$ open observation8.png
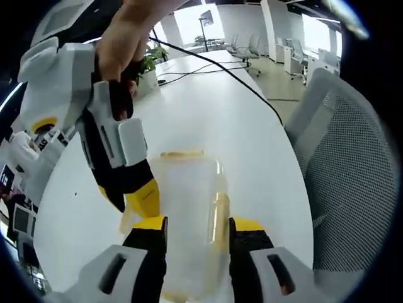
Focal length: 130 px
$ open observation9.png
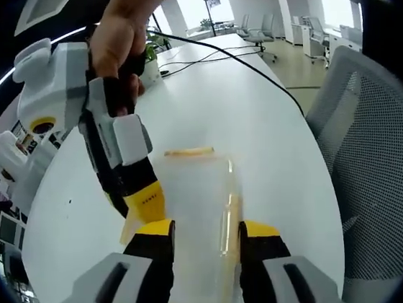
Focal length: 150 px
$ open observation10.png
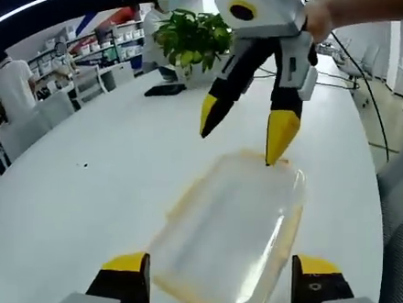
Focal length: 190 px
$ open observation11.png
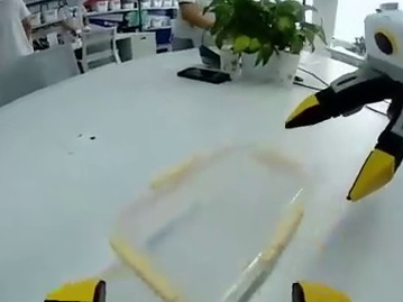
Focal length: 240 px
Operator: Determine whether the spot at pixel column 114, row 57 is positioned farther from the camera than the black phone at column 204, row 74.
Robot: yes
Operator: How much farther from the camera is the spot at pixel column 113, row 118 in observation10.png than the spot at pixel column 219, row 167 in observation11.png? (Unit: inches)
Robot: 10.9 inches
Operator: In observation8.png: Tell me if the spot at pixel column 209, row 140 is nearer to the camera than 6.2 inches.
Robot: no
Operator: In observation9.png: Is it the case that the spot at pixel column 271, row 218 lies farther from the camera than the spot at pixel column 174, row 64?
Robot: no
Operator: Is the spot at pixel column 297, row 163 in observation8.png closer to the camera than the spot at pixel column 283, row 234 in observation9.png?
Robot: no
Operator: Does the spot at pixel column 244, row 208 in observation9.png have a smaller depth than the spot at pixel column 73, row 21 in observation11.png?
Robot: yes
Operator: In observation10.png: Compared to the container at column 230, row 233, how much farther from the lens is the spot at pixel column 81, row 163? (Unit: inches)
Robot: 7.8 inches
